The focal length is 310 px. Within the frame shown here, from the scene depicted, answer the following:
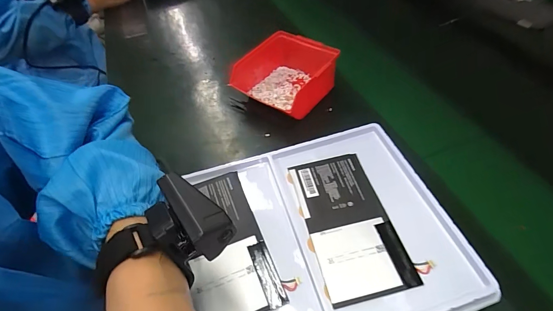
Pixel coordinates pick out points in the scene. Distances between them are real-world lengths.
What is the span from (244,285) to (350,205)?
14.8cm

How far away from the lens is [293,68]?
0.549 metres

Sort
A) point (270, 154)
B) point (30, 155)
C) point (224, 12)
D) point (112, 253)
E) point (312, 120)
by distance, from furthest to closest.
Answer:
point (224, 12), point (312, 120), point (270, 154), point (30, 155), point (112, 253)

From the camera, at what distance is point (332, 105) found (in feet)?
1.606

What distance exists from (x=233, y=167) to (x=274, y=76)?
0.211 metres

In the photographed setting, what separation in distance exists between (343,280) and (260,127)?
0.253 metres

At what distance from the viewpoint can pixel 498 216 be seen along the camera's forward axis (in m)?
0.465

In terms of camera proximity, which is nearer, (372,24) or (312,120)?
(312,120)

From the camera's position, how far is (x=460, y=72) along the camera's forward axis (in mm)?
776

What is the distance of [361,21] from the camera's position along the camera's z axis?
1.085 m

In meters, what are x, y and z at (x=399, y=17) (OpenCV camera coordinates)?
(0.425, -0.479, 1.075)

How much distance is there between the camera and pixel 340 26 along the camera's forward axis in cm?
111.1

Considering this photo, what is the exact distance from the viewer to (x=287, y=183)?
1.289 ft

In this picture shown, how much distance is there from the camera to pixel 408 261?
32.2 centimetres

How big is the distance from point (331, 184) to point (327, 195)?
0.057ft

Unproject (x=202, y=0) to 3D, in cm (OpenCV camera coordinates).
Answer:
(-19.8, -41.8, 83.7)

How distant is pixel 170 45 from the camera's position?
0.653 metres

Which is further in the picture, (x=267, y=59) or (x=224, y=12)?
(x=224, y=12)

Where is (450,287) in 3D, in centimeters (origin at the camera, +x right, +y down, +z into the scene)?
(16.6, 12.6, 29.7)

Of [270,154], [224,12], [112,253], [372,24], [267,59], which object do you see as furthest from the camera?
[372,24]

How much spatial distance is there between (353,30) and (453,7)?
1.064 ft

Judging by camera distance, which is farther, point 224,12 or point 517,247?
point 224,12

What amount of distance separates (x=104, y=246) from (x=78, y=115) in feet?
0.423
